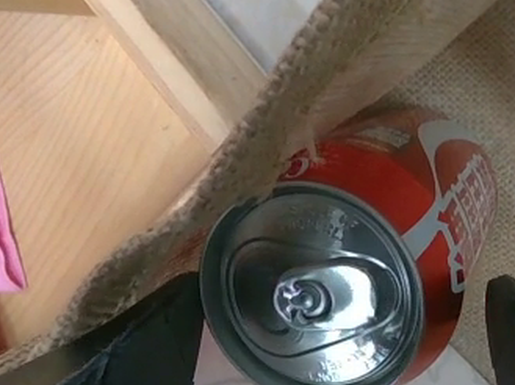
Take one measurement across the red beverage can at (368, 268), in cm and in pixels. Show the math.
Physical size ≈ 5.9 cm
Endpoints: (286, 171), (440, 352)
Apparent size = sqrt((440 - 286)^2 + (352 - 171)^2) = 238 px
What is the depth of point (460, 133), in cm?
21.6
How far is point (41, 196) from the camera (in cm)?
30.0
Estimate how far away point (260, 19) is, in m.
0.246
